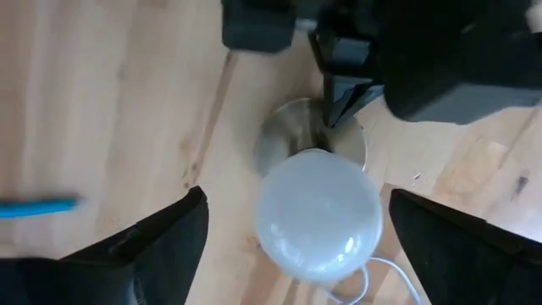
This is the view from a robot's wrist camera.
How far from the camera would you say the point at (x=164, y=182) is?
Approx. 0.277 metres.
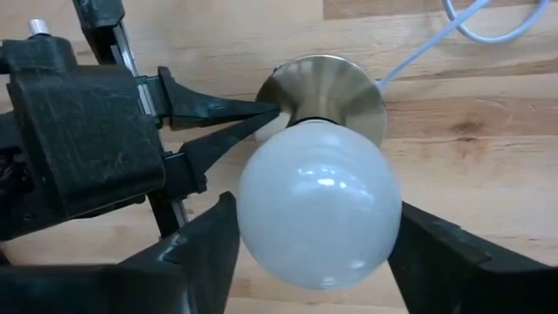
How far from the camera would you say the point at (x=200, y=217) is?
Approx. 0.084 metres.
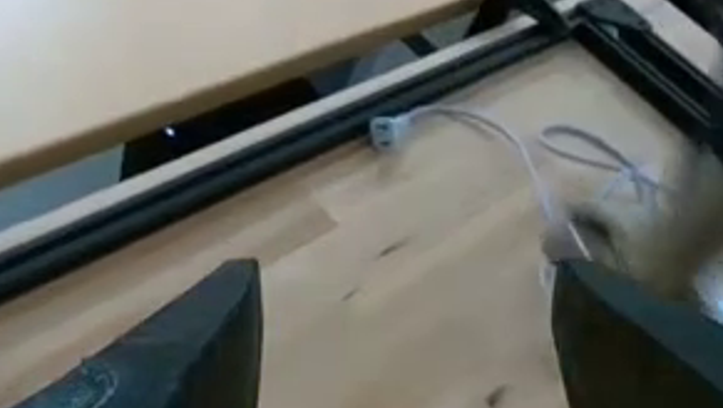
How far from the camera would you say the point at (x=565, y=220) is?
Approx. 0.628 metres.
